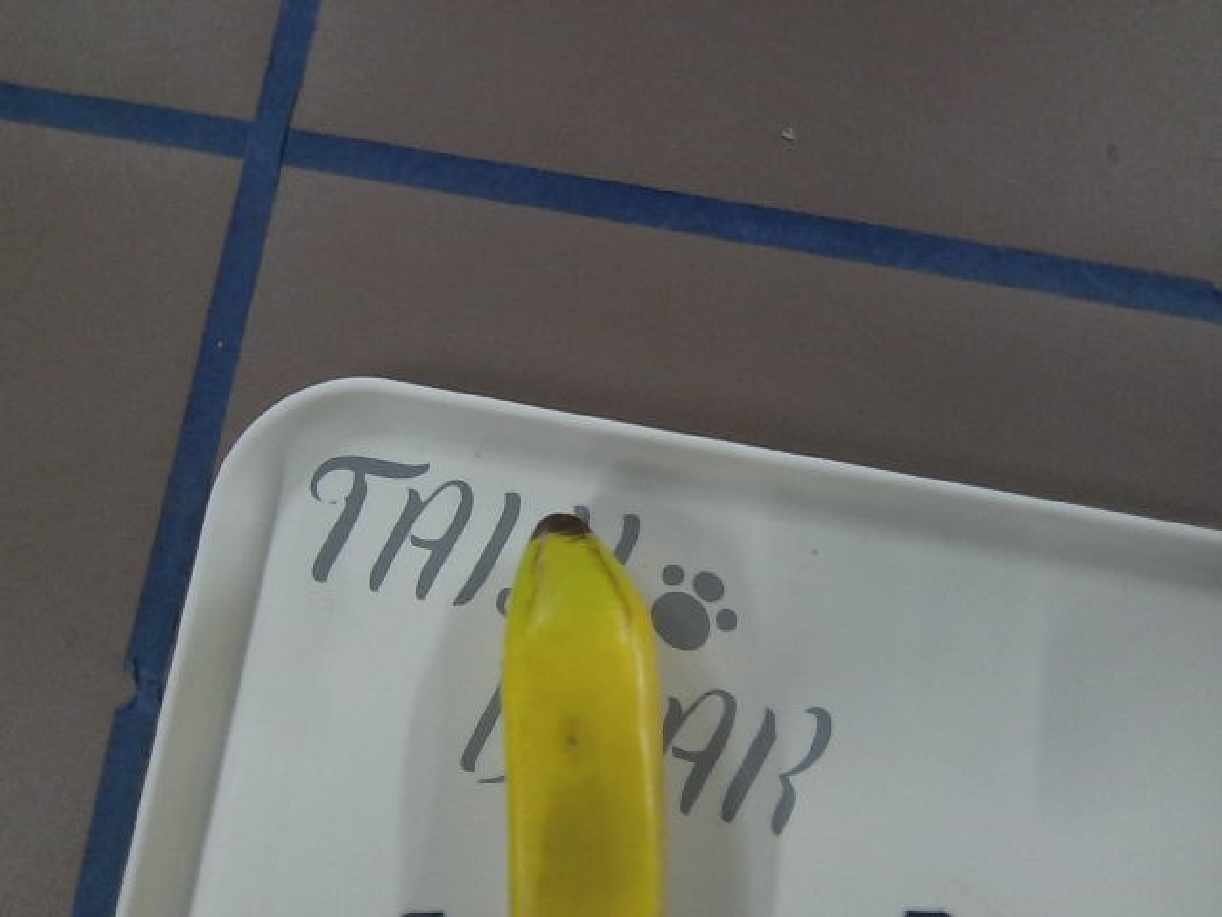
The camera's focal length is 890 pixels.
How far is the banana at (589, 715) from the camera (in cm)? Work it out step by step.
True size: about 3.0 cm
Edges: (505, 718), (659, 713)
Size in pixels = sqrt((659 - 505)^2 + (718 - 713)^2) = 154 px
Depth = focal length * true size / size in pixels = 890 * 3.0 / 154 = 17.3 cm
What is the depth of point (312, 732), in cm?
20.4
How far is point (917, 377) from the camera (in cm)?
21.1
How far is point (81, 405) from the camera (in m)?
0.215
